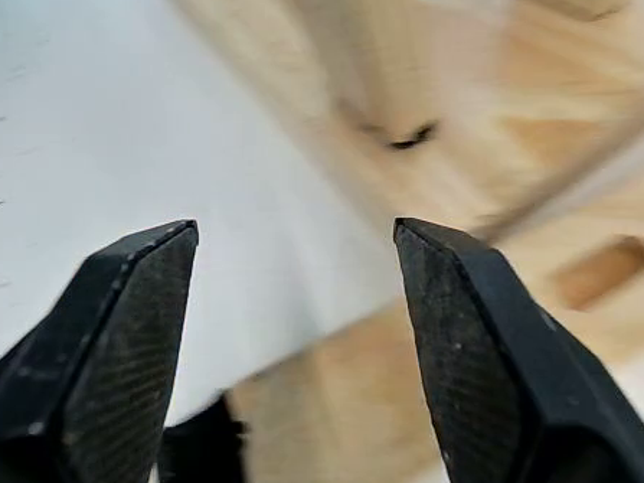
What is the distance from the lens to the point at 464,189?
6.04 inches

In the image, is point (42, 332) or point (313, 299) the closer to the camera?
point (42, 332)

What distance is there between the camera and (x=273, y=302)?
0.510 ft

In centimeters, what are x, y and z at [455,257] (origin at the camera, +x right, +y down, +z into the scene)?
(2.2, 0.2, 7.3)

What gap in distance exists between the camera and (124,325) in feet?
0.21

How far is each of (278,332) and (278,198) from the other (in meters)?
0.06

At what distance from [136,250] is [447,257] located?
0.05 metres

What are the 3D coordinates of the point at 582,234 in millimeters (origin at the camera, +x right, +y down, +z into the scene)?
(76, -2, 135)

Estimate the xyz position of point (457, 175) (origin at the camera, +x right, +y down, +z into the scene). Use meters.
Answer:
(0.047, -0.024, 0.157)

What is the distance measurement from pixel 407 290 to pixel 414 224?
0.01 m

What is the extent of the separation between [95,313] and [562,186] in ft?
0.50

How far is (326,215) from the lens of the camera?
17.0cm

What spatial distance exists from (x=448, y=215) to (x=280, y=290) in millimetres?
63

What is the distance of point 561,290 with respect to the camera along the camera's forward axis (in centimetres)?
12.6

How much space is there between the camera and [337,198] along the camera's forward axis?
17.2 cm

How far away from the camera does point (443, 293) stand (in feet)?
0.25

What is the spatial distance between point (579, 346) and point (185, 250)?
0.07m

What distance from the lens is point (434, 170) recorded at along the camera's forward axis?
16.0cm

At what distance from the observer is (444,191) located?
155 mm

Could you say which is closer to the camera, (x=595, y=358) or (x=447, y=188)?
(x=595, y=358)
